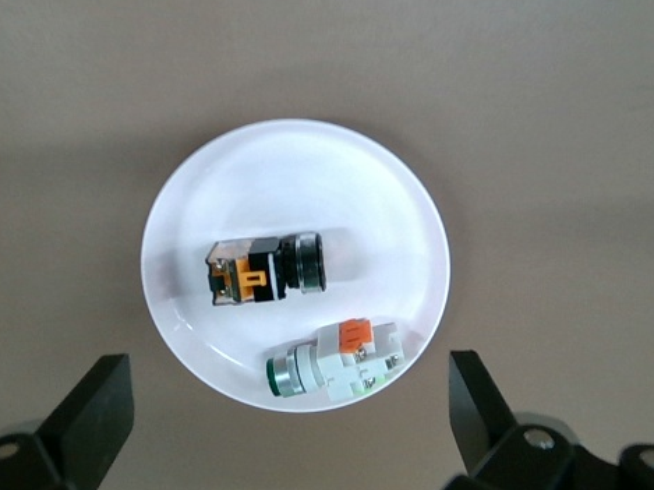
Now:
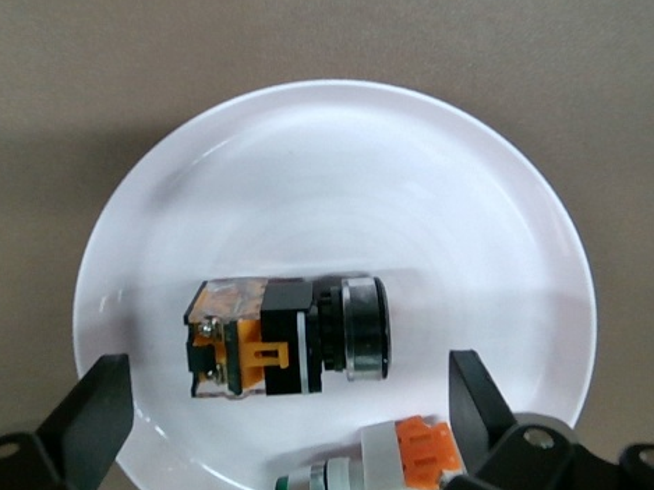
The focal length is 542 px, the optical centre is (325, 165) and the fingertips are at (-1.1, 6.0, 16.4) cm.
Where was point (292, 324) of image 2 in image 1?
[265, 260]
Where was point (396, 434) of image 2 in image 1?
[339, 330]
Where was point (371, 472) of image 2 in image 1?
[321, 349]
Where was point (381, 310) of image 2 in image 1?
[317, 252]
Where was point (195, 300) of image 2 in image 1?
[212, 252]
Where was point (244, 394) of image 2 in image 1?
[242, 302]
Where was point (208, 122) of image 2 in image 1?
[214, 146]
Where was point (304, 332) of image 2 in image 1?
[273, 265]
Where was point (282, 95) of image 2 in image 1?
[257, 129]
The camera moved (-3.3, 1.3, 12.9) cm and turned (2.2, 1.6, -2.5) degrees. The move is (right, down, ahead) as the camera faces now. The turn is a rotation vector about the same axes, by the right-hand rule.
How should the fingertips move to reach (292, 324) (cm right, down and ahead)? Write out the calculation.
In image 1: (265, 260)
Lens distortion: small
Corrected for the turn = (265, 260) rotated by (-2.2, -1.6, 2.5) degrees = (245, 279)
Disparity in x = 245 - 292 = -47 px
Pixels from centre = 245 - 325 = -80 px
Depth = (focal length * move right - pixels from centre * move ahead) / disparity = (542 * (-3.3) - (-80) * 12.9) / (-47) = (-1788.6 - (-1032)) / (-47) = -756.6 / (-47) = 16.1 cm
Right of the camera = (x - centre x) * depth / focal length = (292 - 325) * 16.1 / 542 = -1.0 cm
Down from the camera = (y - centre y) * depth / focal length = (324 - 165) * 16.1 / 542 = 4.7 cm
Offset = (right, down, depth) - fingertips = (-1.0, 4.7, 16.1) - (-1.1, 6.0, 16.4) = (0.1, -1.3, -0.3) cm
Is that point where the fingertips would close? maybe
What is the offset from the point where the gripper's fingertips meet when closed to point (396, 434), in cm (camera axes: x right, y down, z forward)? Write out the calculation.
In image 1: (339, 330)
Lens distortion: small
Corrected for the turn = (339, 330) rotated by (-2.2, -1.6, 2.5) degrees = (316, 353)
Disparity in y = 353 - 434 = -81 px
Pixels from centre = 353 - 165 = 188 px
Depth = (focal length * move down - pixels from centre * move ahead) / disparity = (542 * 1.3 - 188 * 12.9) / (-81) = (704.6 - 2425.2) / (-81) = -1720.6 / (-81) = 21.2 cm
Right of the camera = (x - centre x) * depth / focal length = (396 - 325) * 21.2 / 542 = 2.8 cm
Down from the camera = (y - centre y) * depth / focal length = (434 - 165) * 21.2 / 542 = 10.5 cm
Offset = (right, down, depth) - fingertips = (2.8, 10.5, 21.2) - (-1.1, 6.0, 16.4) = (3.9, 4.5, 4.8) cm
Is that point where the fingertips would close? no
